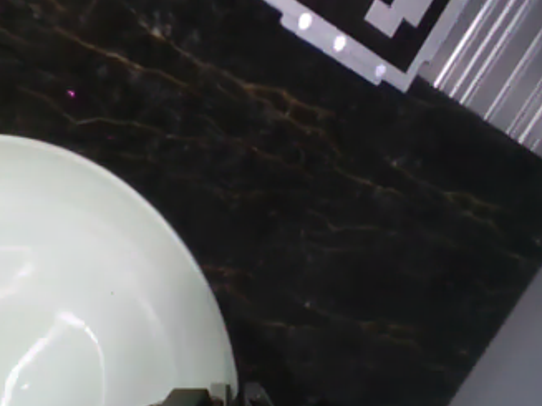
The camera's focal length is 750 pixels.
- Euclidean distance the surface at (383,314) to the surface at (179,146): 31.2 cm
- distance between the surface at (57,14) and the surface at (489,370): 78.4 cm
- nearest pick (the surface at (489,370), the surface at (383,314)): The surface at (383,314)
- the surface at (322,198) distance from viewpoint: 61.8 cm
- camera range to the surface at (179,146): 52.1 cm
